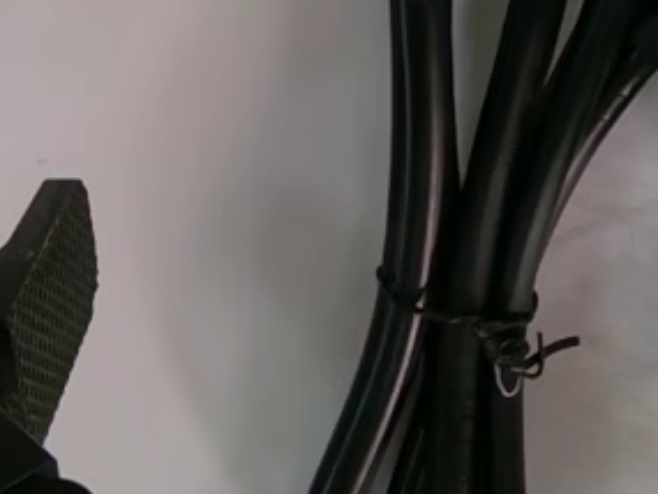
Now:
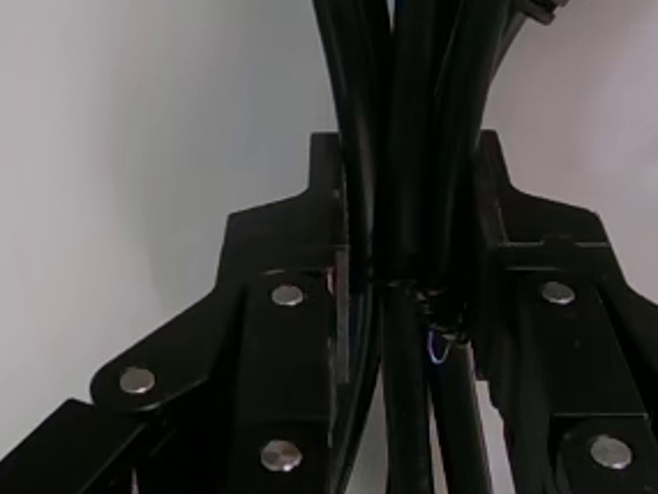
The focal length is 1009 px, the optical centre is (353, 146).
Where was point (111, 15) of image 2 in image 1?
out of view
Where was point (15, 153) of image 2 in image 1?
out of view
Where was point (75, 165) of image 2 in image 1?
out of view
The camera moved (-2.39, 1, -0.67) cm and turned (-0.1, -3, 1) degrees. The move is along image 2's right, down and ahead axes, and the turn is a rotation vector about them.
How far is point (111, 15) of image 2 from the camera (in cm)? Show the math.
Match in image 1: out of view, so can't triangulate
Depth ≈ 22.6 cm
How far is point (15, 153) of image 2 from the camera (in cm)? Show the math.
Match in image 1: out of view, so can't triangulate
Depth ≈ 24.8 cm
